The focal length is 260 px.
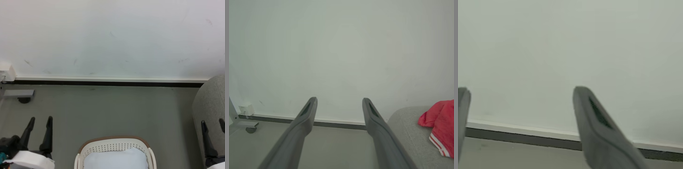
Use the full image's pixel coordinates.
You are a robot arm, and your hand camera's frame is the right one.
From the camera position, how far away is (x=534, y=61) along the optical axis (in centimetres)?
70.1

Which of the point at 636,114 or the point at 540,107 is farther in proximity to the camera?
the point at 636,114

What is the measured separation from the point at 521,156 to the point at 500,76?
266 mm

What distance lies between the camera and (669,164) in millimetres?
983

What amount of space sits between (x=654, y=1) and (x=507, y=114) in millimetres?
506

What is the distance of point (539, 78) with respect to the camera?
0.731m

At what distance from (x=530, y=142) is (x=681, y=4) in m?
0.581

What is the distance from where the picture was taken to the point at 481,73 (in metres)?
0.684

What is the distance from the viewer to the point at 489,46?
0.648 metres

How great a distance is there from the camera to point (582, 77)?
2.492 feet

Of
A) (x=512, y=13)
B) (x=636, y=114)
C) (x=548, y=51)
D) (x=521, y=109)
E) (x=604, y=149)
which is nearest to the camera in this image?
(x=604, y=149)

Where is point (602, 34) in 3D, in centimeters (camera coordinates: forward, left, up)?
(70.6, -8.2, 13.2)

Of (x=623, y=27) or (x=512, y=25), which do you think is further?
(x=623, y=27)

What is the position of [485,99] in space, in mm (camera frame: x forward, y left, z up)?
(726, 249, -45)

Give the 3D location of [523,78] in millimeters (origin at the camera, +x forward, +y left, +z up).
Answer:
(720, 131, 16)

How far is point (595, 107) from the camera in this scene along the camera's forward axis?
0.097 metres

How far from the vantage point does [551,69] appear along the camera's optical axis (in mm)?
725

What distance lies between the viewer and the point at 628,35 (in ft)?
2.369

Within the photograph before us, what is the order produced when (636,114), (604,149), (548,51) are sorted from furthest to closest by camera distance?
(636,114) > (548,51) > (604,149)

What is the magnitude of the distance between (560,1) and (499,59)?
0.219m

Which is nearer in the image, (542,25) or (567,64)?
(542,25)

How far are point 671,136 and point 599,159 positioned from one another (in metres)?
0.935

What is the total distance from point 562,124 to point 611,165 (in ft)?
2.503
